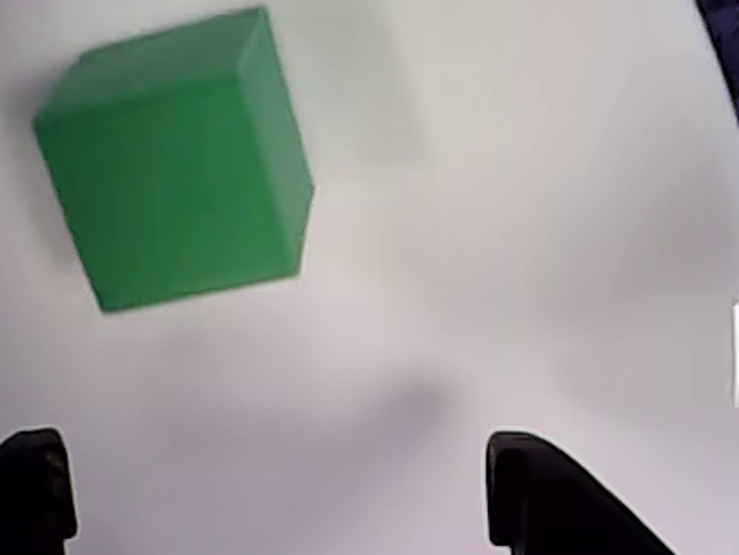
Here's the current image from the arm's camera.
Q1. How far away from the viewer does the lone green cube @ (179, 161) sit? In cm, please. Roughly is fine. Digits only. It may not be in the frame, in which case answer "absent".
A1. 9

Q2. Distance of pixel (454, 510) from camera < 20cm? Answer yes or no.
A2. Yes

